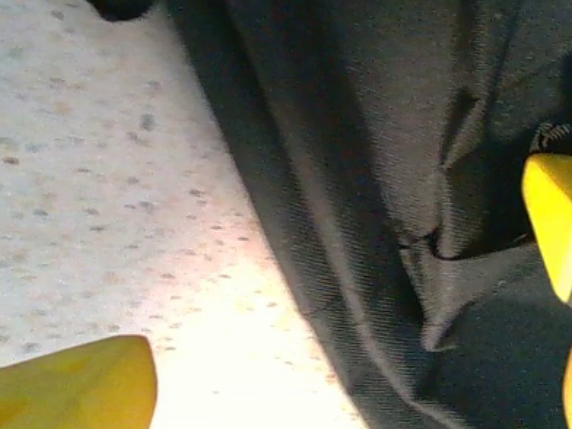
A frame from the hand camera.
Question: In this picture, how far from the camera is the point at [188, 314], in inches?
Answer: 8.3

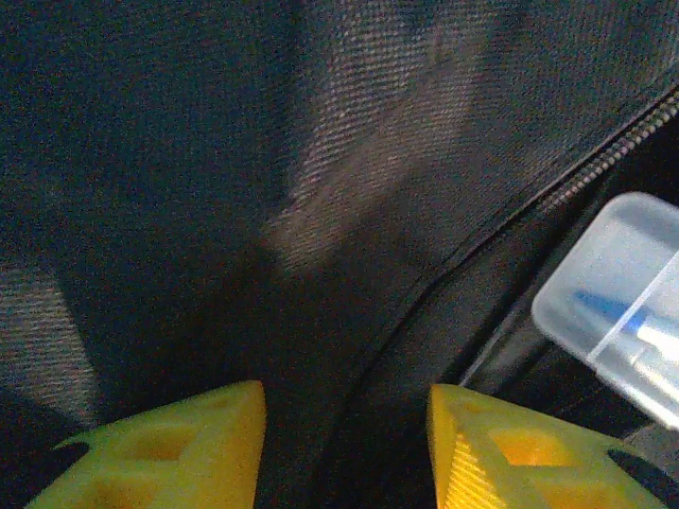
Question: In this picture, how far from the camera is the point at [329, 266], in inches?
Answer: 3.4

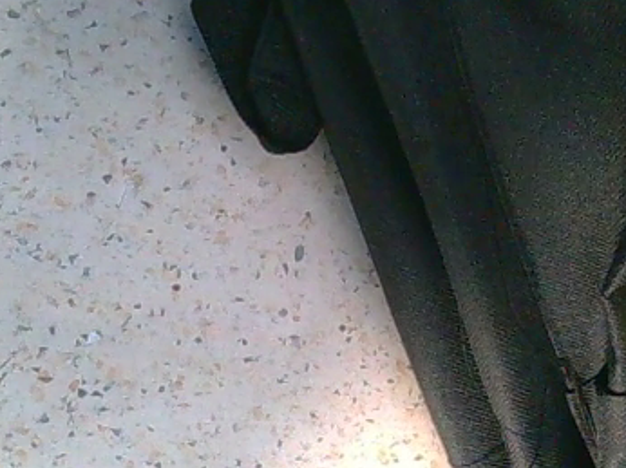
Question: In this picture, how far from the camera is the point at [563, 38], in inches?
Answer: 6.6

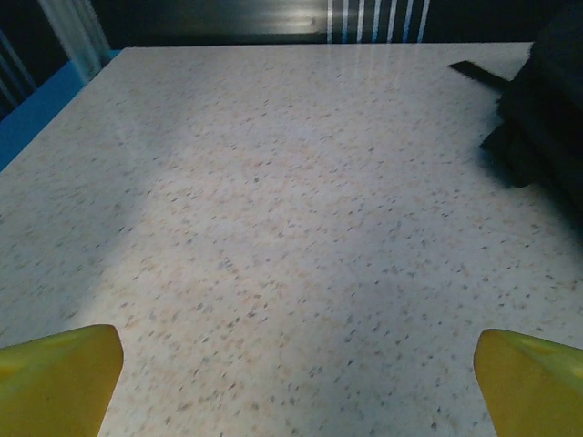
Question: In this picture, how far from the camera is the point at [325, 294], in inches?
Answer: 7.9

